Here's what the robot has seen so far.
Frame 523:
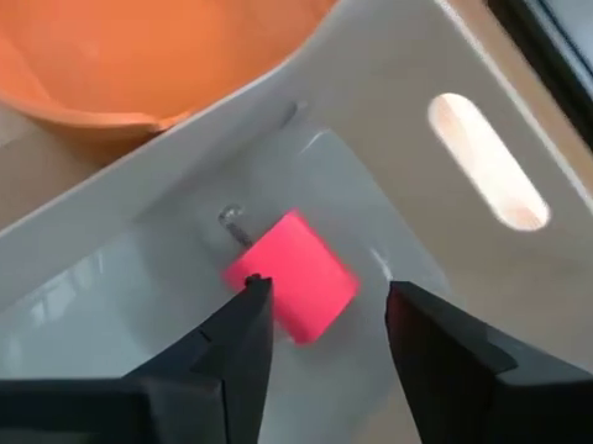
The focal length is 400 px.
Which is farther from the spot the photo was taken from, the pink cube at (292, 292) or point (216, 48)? point (216, 48)
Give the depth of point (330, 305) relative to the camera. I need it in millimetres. about 139 millimetres
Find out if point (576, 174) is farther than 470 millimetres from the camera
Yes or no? no
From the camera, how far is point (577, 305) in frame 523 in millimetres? about 140 millimetres
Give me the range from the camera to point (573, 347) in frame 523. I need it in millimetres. about 133 millimetres
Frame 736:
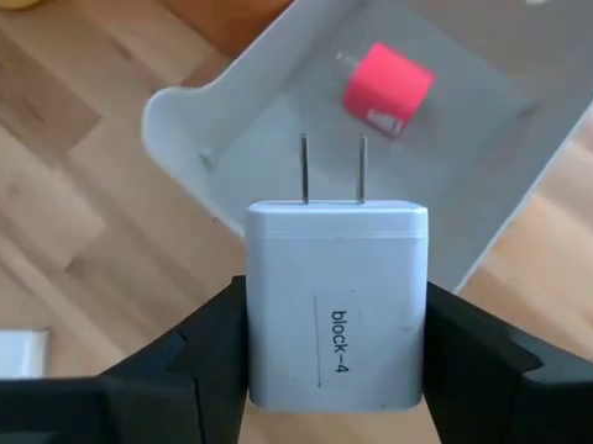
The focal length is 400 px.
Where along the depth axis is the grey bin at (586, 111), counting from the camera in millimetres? about 162 millimetres
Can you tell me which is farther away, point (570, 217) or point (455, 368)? point (570, 217)
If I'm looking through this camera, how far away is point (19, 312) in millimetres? about 219 millimetres
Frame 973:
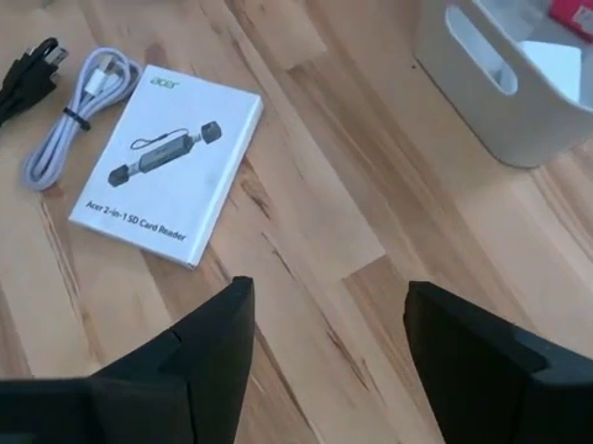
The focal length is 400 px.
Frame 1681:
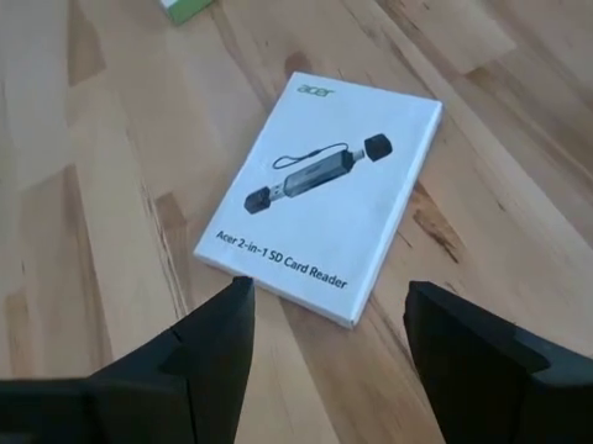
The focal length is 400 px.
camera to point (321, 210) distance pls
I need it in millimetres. about 188 millimetres
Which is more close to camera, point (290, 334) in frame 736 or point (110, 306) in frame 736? point (290, 334) in frame 736
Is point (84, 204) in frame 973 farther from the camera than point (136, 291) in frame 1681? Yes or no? yes
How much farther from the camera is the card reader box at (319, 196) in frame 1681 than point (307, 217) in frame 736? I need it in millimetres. 109 millimetres
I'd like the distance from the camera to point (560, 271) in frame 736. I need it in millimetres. about 230 millimetres
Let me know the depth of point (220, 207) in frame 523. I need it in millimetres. about 169 millimetres
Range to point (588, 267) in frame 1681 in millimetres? about 168 millimetres
